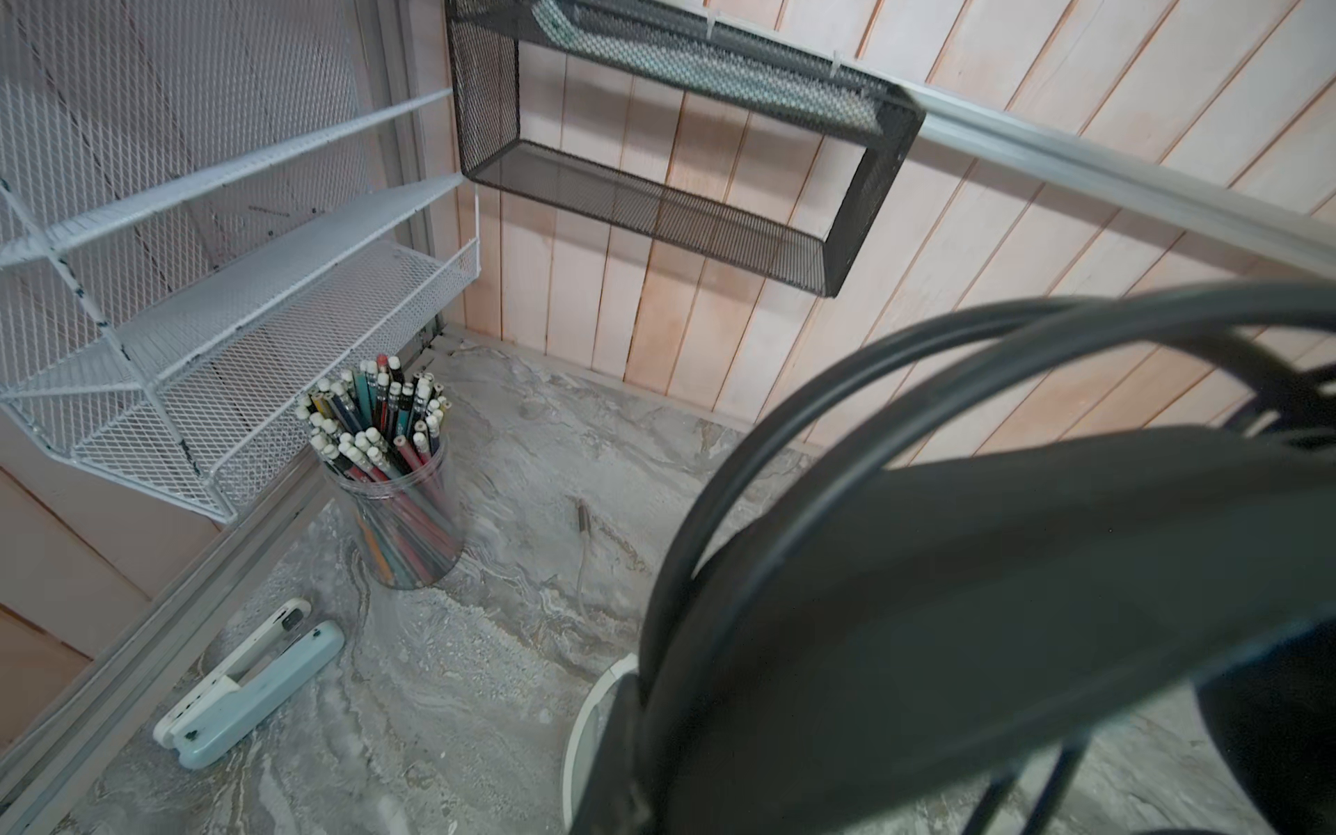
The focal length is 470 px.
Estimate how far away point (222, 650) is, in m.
0.364
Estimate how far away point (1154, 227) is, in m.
0.442
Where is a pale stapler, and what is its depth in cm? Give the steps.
Location: (245, 686)
Opposite edges: (225, 659), (272, 711)
Size in the image = sqrt((272 - 225)**2 + (711 - 659)**2) = 70 px
Real size ~ 4.8 cm
Depth = focal length * real size / size in the image = 470 * 4.8 / 70 = 32.2 cm
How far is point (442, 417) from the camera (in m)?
0.333
